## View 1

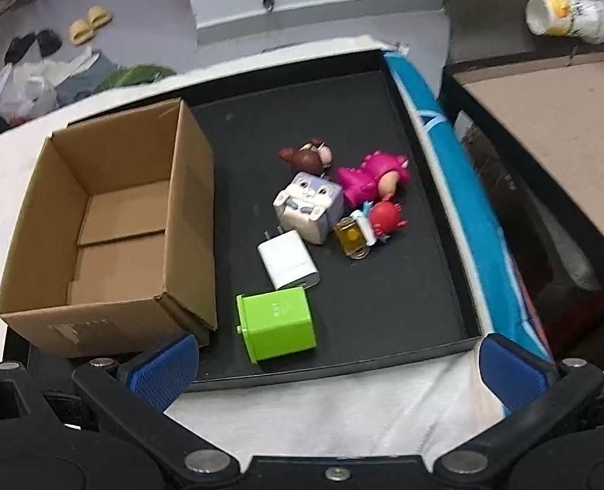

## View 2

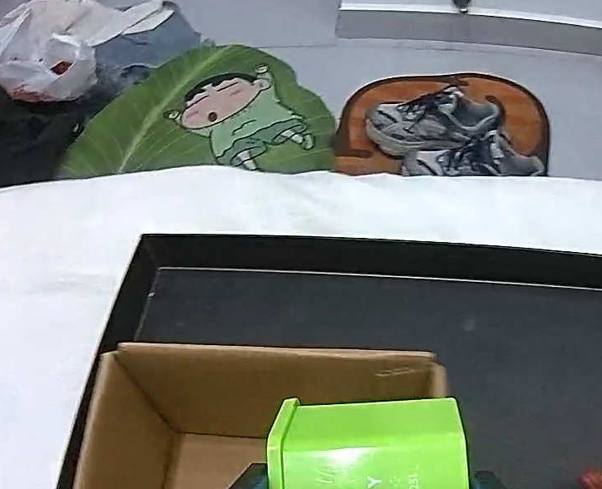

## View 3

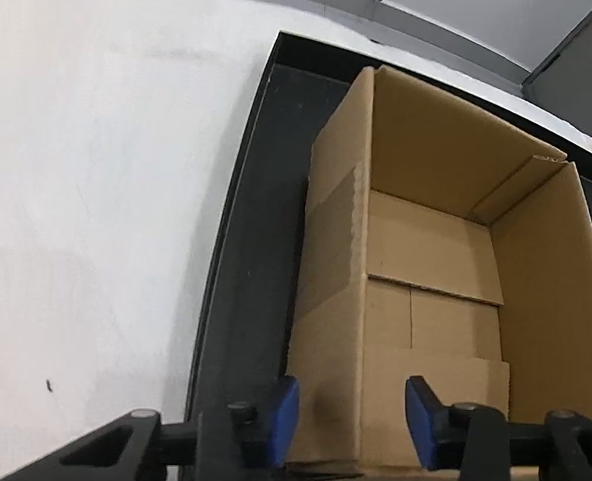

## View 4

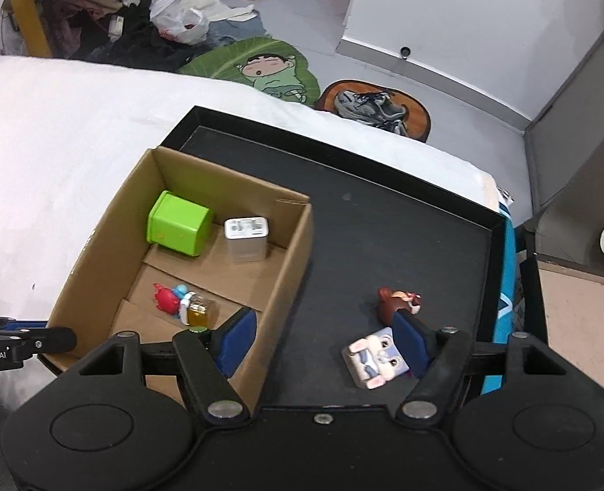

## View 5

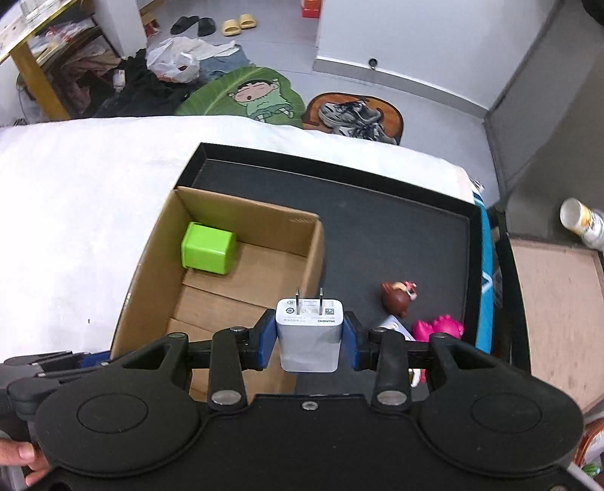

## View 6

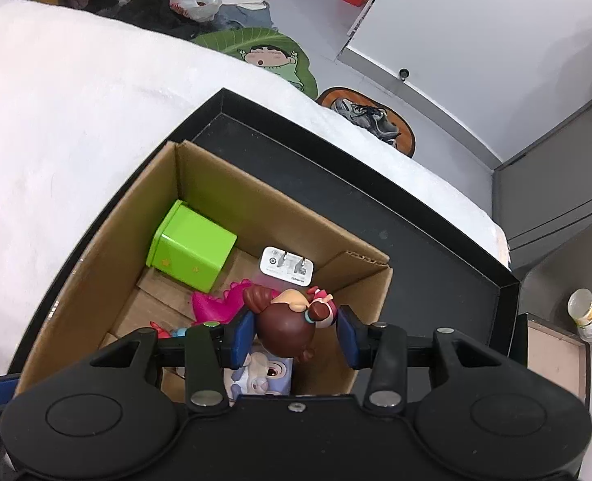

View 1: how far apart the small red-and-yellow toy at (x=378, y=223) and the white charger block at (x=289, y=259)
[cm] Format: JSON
{"result_cm": 8.0}
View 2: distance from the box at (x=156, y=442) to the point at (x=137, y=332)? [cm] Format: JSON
{"result_cm": 10.3}
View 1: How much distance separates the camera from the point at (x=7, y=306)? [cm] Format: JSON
{"result_cm": 28.8}
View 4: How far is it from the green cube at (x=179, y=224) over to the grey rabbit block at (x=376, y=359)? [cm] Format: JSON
{"result_cm": 20.9}
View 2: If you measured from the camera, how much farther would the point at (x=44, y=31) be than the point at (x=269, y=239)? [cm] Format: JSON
{"result_cm": 78.6}
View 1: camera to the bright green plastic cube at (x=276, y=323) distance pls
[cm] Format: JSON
{"result_cm": 30.0}
